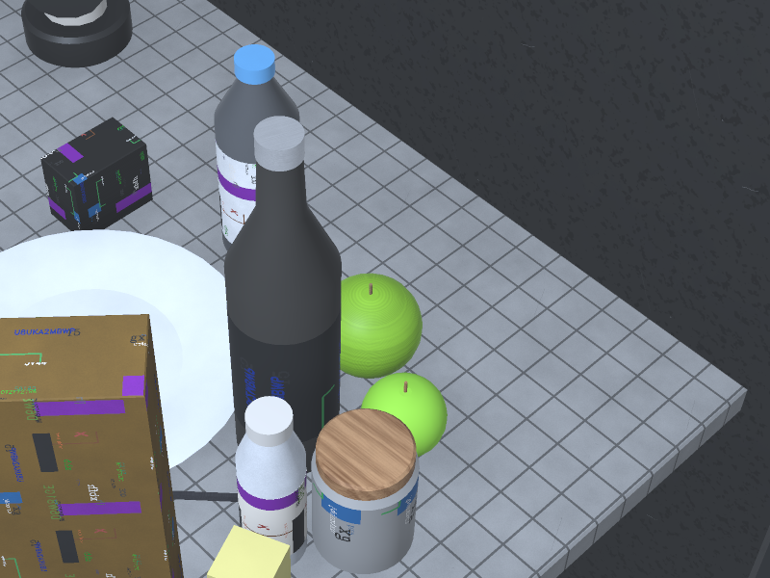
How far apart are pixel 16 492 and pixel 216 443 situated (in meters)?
0.28

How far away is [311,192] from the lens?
1290 millimetres

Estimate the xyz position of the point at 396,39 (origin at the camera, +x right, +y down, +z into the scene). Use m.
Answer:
(0.011, -0.246, 1.504)

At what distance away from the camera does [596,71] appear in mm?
1311

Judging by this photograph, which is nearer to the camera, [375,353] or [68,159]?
[375,353]

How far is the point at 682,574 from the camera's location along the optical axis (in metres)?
1.63

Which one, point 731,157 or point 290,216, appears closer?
point 290,216

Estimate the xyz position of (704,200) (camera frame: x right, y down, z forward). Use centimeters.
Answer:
(27.2, -7.5, 129.6)

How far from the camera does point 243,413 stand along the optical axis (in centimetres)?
106.4

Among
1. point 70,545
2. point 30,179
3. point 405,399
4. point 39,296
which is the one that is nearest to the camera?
point 70,545

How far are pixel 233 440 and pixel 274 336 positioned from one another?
0.17 meters

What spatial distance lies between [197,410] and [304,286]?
207 millimetres

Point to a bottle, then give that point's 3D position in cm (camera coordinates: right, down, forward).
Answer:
[284,293], at (-6.3, 0.3, 95.4)

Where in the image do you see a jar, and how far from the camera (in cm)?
(364, 490), 96.9 cm

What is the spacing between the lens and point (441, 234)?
126.2 cm

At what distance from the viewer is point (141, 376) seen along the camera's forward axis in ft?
2.61

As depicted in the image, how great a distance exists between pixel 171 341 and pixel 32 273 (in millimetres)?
131

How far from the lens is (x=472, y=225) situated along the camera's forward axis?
1.27m

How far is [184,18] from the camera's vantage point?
143.7 centimetres
